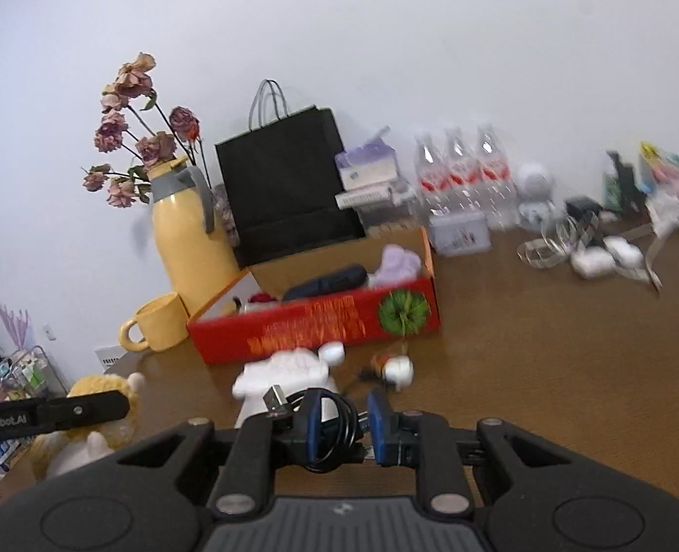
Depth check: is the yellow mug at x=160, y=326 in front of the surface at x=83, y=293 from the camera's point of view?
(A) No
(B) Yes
B
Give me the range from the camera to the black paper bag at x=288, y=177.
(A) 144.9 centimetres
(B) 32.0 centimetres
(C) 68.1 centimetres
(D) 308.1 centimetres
C
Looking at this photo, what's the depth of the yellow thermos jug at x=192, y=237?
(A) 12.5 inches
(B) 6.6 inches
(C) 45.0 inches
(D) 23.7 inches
D
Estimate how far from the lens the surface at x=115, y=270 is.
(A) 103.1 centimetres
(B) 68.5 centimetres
A
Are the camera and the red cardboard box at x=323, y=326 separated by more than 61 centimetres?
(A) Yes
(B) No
B
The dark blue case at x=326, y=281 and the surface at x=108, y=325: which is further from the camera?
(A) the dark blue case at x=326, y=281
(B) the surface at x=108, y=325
B
